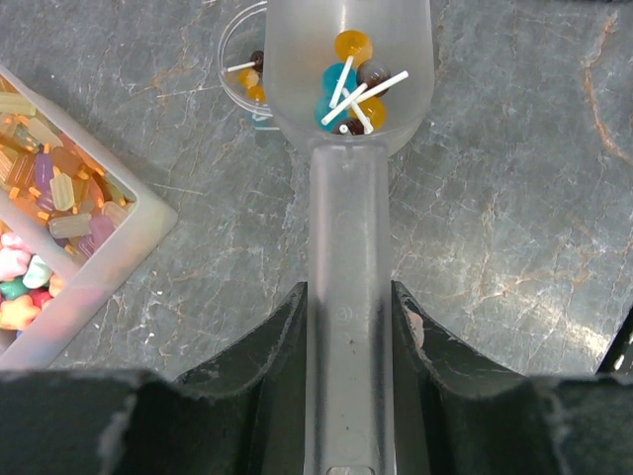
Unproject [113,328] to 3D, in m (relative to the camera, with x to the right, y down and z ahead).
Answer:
(-0.152, 0.068, 0.335)

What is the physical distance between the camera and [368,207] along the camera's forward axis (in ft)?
0.417

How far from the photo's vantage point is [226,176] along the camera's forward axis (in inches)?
13.39

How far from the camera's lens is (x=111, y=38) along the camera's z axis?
1.218ft

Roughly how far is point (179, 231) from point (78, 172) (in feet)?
0.260

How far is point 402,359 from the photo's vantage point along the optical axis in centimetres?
9.0

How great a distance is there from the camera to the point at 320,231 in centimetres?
12.7

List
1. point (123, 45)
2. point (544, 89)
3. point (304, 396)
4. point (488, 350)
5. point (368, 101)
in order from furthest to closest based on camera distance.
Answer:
point (123, 45) → point (544, 89) → point (488, 350) → point (368, 101) → point (304, 396)

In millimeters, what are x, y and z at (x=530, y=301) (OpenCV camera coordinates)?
(155, 46, 295)

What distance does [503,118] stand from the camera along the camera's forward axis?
31.7 cm

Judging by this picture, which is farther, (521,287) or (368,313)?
(521,287)

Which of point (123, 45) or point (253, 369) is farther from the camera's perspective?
point (123, 45)

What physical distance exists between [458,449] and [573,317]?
0.293 metres

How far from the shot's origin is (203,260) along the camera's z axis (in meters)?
0.333

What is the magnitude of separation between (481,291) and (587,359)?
0.288ft

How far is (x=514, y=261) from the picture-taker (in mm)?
301

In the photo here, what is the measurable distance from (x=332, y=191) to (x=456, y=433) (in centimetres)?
9.0

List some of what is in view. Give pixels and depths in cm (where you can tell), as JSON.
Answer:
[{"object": "translucent plastic scoop", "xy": [349, 197], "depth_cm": 12.8}, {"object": "small round clear dish", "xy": [238, 45]}]
